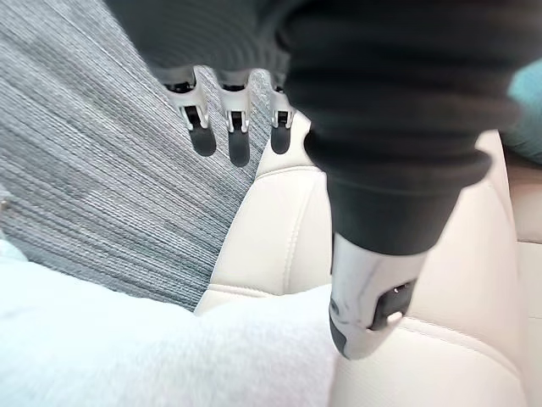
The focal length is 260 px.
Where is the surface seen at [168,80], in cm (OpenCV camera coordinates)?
(-4.7, -5.7, 11.2)

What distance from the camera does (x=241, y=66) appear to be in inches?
2.84

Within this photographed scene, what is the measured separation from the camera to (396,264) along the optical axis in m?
0.067

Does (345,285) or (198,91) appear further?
(198,91)

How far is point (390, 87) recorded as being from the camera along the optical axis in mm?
47

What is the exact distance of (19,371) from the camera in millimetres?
128

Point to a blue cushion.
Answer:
(526, 118)

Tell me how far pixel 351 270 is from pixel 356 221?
1.7cm

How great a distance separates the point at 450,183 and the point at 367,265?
0.093ft

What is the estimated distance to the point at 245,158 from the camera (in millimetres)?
183

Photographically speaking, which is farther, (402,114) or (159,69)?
(159,69)

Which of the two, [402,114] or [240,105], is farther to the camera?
[240,105]

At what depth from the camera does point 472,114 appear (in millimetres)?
48

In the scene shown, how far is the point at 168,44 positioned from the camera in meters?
0.070

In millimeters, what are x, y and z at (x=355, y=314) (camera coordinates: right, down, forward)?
(25, 33, 81)

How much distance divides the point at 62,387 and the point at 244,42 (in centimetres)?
16.7

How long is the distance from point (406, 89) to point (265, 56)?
0.036 meters

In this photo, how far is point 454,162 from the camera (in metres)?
0.052
